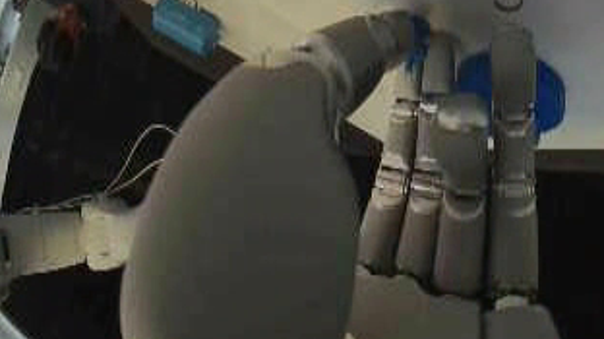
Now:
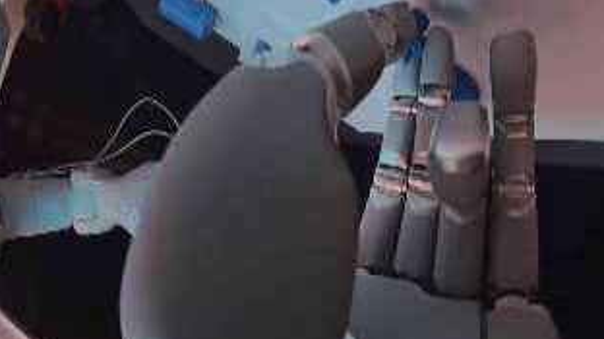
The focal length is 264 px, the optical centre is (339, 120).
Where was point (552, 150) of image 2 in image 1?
out of view
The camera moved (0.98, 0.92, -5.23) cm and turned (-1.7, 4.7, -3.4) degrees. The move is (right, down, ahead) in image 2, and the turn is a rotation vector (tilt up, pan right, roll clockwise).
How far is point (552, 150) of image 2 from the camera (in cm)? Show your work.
In image 1: out of view, so can't triangulate
Estimated depth ≈ 19.8 cm
